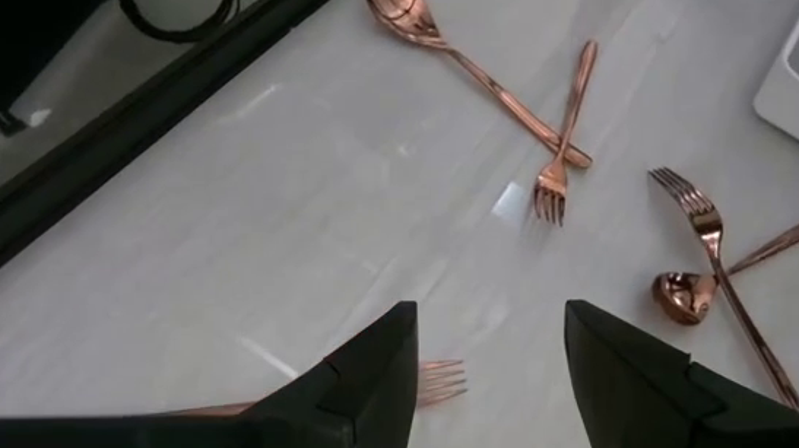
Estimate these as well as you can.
Facing the camera, which way do I nudge the spoon at 399,8 so it gets nearer the fork at 698,207, my left or right?
(A) right (B) left
Answer: B
For someone standing behind the camera and facing the same way, is the copper utensil at 441,380 to their left or right of the fork at 698,207?
(A) left (B) right
Answer: A
Which sideways error, right or left from the camera's view, does the gripper have when the spoon at 399,8 is the reference?
(A) left (B) right
Answer: B
